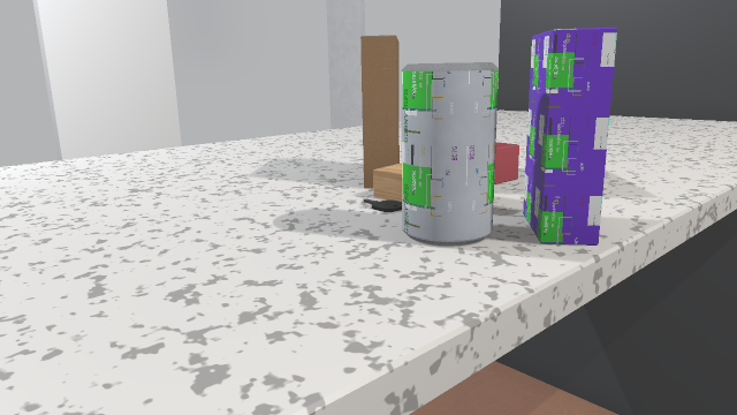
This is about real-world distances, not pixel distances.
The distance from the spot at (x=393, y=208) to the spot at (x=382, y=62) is 15.2 centimeters.
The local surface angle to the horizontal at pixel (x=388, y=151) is 90°.
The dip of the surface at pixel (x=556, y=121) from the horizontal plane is 90°.
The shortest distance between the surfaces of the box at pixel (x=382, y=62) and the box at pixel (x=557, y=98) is 14.7 centimeters.
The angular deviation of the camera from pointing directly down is 76°.
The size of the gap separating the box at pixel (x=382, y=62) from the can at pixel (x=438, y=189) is 12.8 centimeters.
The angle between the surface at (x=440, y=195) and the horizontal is 90°.
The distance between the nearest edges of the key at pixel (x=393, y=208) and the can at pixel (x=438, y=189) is 4.2 centimeters.
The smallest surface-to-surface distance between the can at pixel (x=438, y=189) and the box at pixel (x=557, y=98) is 3.0 centimeters.
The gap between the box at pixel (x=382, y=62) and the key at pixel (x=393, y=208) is 5.4 centimeters.
